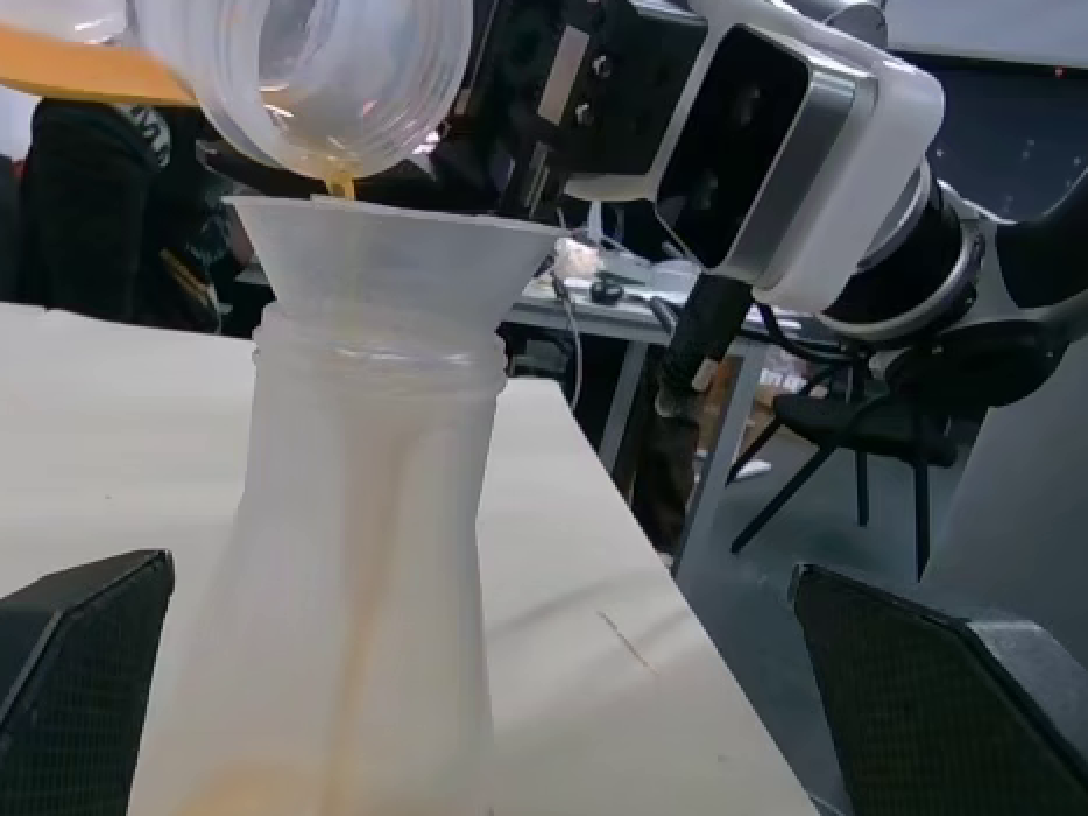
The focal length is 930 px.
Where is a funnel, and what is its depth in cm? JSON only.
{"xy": [338, 257], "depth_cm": 13.1}
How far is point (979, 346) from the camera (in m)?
0.339
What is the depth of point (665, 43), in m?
0.181
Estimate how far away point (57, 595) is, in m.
0.078
